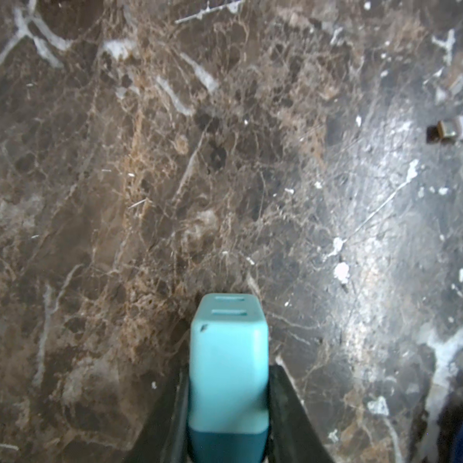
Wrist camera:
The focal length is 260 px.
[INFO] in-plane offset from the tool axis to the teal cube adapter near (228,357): Right: 0 mm, then up: 21 mm.
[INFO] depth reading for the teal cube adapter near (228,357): 78 mm.
